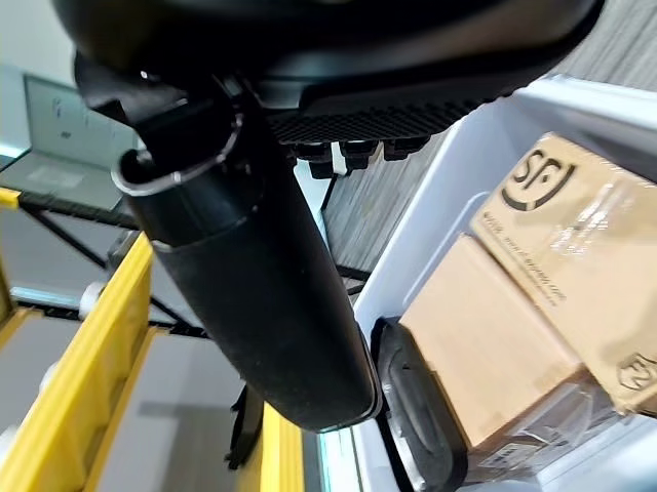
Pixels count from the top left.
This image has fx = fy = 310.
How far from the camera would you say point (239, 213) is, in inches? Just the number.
2.1
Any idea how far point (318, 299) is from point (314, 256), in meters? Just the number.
0.010
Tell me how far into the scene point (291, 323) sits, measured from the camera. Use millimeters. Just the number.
66
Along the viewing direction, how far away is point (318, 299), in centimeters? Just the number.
6.8
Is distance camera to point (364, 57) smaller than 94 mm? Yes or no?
Yes
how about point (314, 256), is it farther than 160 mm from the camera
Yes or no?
No
